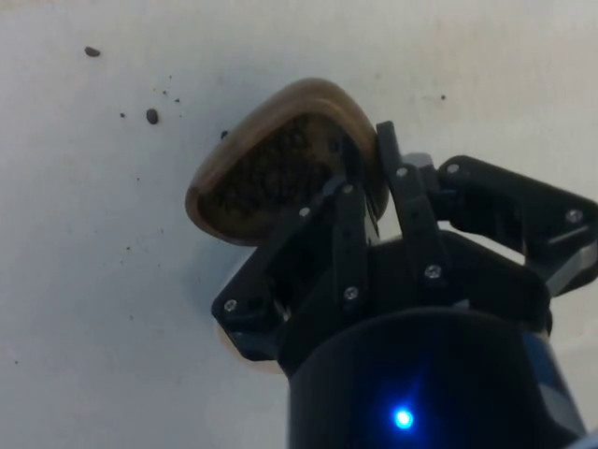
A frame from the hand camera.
(1) Along the viewing direction, how far away is pixel (100, 282)?
Solution: 447 mm
(2) In the actual world, pixel (147, 340) is how far from pixel (261, 29)?
Solution: 277 mm
(3) Looking at this photo, what's the depth of pixel (147, 340)?
Solution: 485 mm
(4) What's the depth to pixel (128, 320)?
Solution: 471 mm
(5) depth from camera for pixel (467, 25)
Solution: 347 mm
